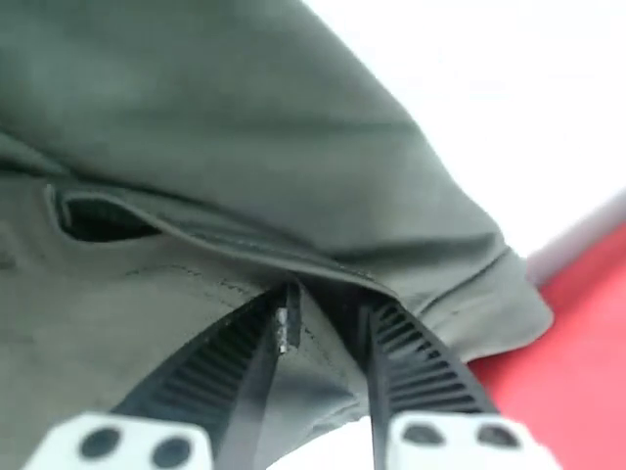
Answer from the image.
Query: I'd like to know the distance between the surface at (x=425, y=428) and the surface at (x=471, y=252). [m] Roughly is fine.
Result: Looks like 0.07 m.
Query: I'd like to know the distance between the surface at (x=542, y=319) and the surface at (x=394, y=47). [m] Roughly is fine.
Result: Looks like 0.09 m.
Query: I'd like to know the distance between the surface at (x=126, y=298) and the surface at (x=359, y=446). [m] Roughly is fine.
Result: Looks like 0.10 m.
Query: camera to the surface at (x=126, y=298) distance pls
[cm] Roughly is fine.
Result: Maybe 14 cm.
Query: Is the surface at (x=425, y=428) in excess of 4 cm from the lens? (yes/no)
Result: Yes.
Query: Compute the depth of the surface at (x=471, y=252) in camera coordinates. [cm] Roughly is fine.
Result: Close to 14 cm.
